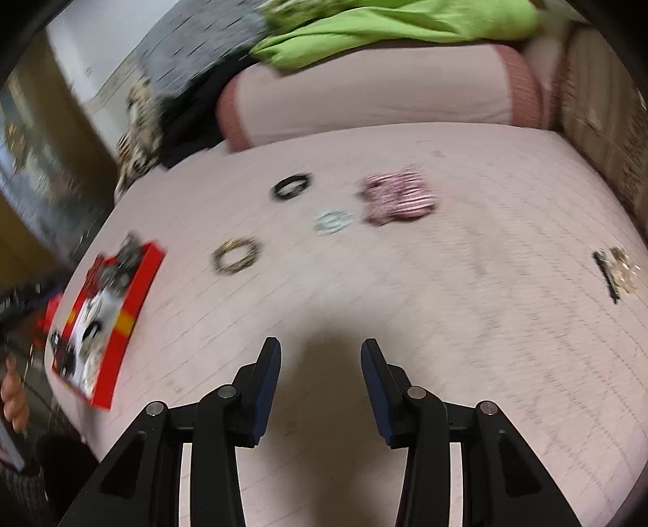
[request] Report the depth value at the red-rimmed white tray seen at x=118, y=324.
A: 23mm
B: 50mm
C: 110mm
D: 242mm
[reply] D
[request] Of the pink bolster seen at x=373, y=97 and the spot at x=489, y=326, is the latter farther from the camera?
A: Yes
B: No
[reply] B
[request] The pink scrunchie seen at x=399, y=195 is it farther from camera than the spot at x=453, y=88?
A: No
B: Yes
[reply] A
